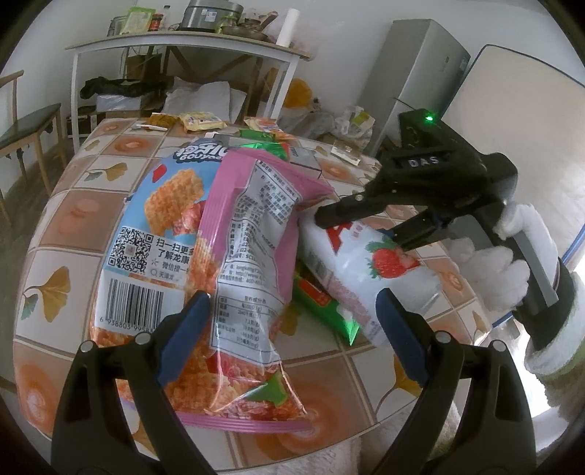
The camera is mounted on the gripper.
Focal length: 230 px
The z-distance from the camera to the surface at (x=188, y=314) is 8.7 cm.
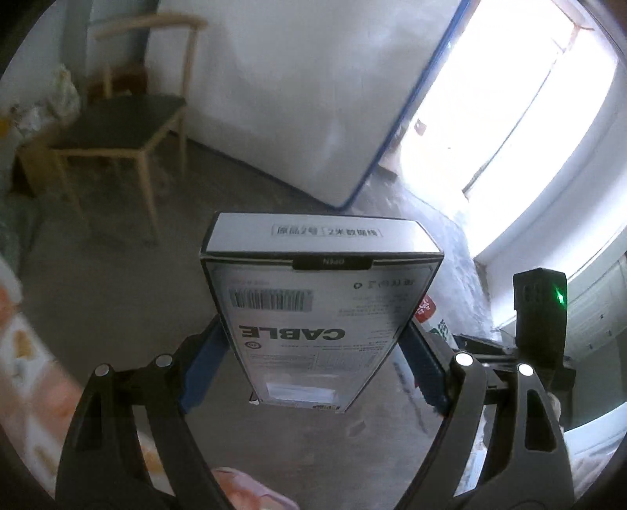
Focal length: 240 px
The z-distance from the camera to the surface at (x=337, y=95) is 77.3 cm.
